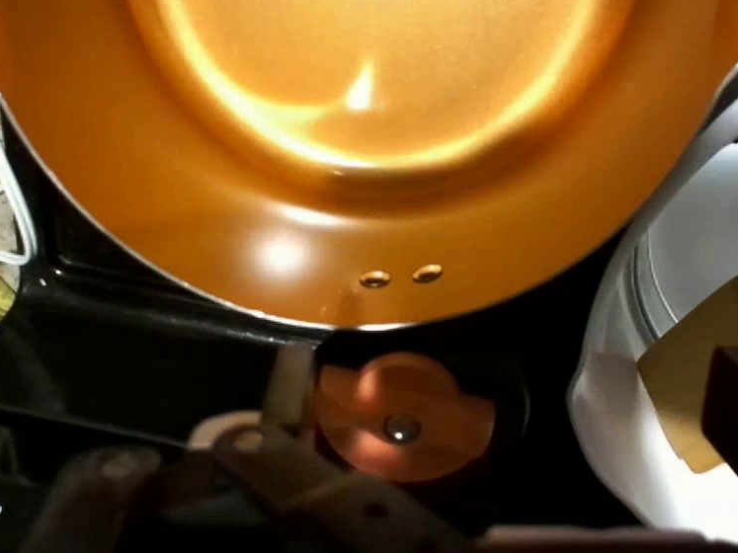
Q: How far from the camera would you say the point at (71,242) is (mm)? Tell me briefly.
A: Roughly 422 mm.
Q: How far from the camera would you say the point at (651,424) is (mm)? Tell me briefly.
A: Roughly 338 mm.
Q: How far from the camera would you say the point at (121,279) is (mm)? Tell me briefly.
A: Roughly 432 mm.
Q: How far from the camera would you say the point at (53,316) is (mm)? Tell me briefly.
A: Roughly 426 mm.
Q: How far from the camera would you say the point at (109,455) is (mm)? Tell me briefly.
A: Roughly 107 mm.
